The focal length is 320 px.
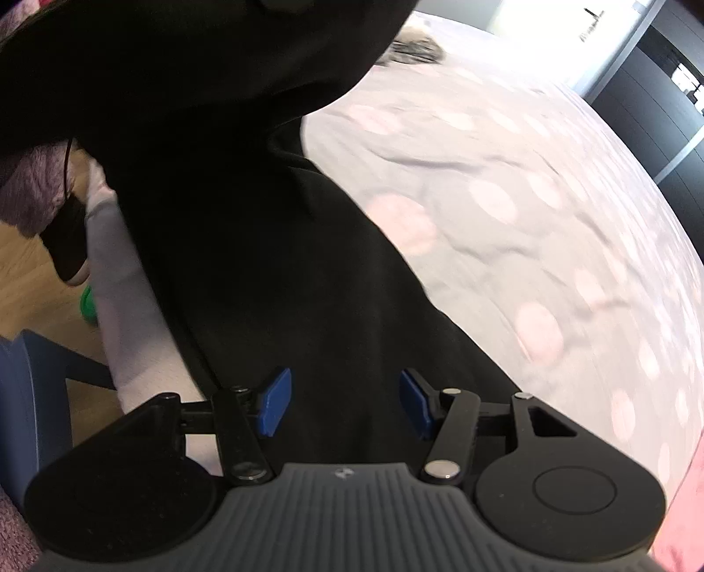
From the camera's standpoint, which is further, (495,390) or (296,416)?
(495,390)

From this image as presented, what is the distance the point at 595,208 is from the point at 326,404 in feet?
1.85

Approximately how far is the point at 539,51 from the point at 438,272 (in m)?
2.66

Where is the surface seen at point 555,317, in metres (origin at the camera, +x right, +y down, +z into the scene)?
(0.217, 0.022, 0.298)

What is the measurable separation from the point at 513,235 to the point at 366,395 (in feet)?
0.81

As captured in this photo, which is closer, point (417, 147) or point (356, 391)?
point (356, 391)

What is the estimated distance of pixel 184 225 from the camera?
0.780 feet

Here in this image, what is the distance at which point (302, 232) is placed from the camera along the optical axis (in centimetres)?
25.8

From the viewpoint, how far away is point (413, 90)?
423mm

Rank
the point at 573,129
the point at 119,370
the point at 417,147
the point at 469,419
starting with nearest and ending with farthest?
1. the point at 469,419
2. the point at 119,370
3. the point at 417,147
4. the point at 573,129

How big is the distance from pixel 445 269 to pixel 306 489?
0.25m

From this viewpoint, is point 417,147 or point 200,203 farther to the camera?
point 417,147

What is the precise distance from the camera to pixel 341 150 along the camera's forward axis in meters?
0.31

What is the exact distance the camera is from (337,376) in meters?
0.21

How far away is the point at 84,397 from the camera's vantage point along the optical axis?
0.53 meters

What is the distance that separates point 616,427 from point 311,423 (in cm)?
34.4

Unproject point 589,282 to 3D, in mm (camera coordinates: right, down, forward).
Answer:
(314, -18, 346)

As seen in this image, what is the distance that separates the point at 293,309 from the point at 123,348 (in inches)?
5.21

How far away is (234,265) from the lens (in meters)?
0.23

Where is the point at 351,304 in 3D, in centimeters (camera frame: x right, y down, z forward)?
(0.3, 0.6, 24.0)

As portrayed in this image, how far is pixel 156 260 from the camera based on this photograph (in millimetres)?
225

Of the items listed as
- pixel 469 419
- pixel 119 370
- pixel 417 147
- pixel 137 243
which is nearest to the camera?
pixel 469 419

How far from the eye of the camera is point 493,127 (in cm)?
44.5
